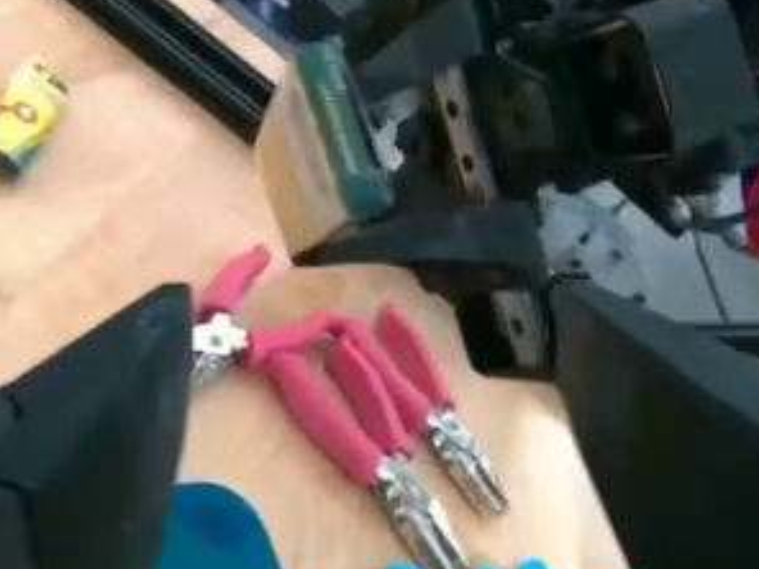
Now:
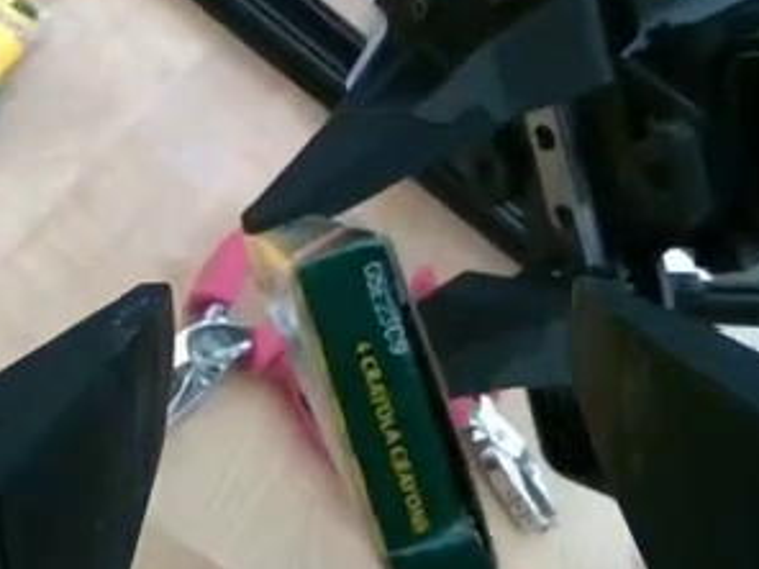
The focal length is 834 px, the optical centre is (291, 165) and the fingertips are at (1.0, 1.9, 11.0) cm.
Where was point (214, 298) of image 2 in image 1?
[217, 307]
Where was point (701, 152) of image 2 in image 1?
[546, 100]
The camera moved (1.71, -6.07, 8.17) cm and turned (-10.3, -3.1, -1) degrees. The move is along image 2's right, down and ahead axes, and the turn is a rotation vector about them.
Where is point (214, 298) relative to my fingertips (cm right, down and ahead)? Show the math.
In image 1: (217, 307)
Lens distortion: small
Without the rotation = (217, 307) rotated by (10.3, 3.1, 1) degrees = (262, 155)
Shift in y = 155 - 298 = -143 px
Pixels from centre = 155 - 165 = -10 px
Depth = (focal length · move down - pixels from centre · move ahead) / shift = (834 · (-6.07) - (-10) · 8.17) / (-143) = (-5062.38 - (-81.7)) / (-143) = -4980.68 / (-143) = 34.8 cm
Right of the camera = (x - centre x) · depth / focal length = (214 - 291) · 34.8 / 834 = -3.2 cm
Down from the camera = (y - centre y) · depth / focal length = (298 - 165) · 34.8 / 834 = 5.5 cm
From the fingertips = (right, down, depth) - fingertips = (-3.2, 5.5, 34.8) - (1.0, 1.9, 11.0) = (-4.2, 3.6, 23.8) cm
Is that point where the fingertips would close? no
